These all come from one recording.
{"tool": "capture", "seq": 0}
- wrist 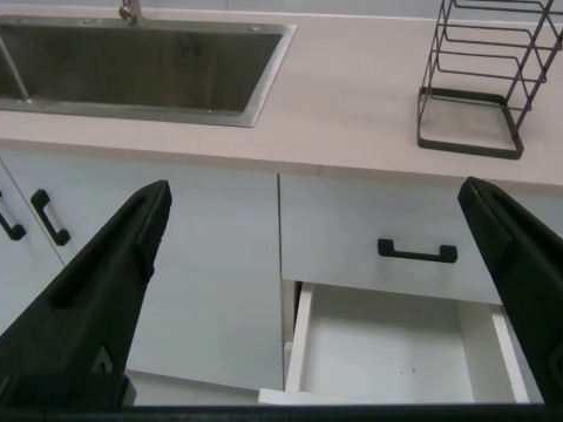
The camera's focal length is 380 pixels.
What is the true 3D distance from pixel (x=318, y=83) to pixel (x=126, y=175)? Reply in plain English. They're about 31.9 centimetres apart.
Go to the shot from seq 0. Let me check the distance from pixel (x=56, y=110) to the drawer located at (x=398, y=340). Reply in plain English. About 67.9 centimetres.
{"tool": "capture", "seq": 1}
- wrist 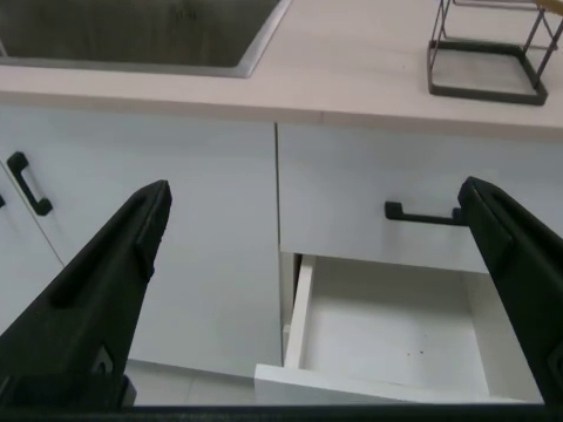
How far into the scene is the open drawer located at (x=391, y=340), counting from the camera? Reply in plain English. Approximately 64.5 centimetres.
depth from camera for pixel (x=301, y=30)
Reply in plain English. Somewhere near 60.1 centimetres.
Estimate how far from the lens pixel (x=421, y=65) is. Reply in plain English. It's 48.3 centimetres away.
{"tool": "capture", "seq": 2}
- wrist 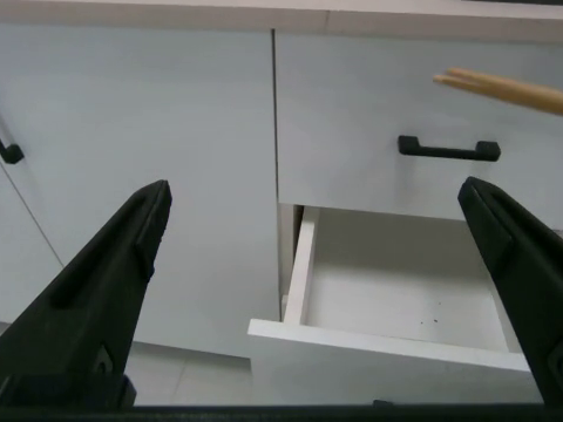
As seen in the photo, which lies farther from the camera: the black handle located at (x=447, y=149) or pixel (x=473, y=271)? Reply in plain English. It's pixel (x=473, y=271).
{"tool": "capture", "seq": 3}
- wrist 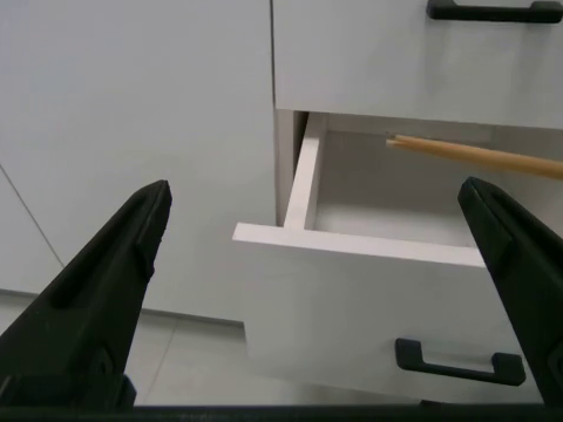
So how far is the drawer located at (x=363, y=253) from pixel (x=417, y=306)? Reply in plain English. approx 7.1 centimetres
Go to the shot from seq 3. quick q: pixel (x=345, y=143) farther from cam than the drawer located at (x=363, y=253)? yes
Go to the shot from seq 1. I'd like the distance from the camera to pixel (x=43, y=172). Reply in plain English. About 53.6 centimetres.
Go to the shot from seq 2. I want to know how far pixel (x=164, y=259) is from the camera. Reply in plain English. 61.1 centimetres or so.
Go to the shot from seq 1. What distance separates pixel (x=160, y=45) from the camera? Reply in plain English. Maybe 83.7 centimetres.
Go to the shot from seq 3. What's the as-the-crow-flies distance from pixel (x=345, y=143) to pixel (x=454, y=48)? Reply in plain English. Somewhere around 31.8 centimetres.
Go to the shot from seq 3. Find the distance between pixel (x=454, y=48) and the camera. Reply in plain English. Pixel (x=454, y=48) sits about 34.5 centimetres away.
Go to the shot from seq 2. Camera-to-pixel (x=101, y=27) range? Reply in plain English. Close to 38.4 centimetres.
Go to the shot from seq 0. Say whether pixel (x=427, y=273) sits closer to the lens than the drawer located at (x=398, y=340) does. yes
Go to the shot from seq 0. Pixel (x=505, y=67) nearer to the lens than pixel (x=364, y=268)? no
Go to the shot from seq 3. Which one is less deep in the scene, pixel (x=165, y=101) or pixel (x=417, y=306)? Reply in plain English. The closer one is pixel (x=417, y=306).
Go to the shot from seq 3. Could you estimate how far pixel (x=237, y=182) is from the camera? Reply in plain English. I'd say 48.1 centimetres.
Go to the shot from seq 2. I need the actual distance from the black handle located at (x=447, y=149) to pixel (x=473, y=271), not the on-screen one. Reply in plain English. ~32.0 centimetres
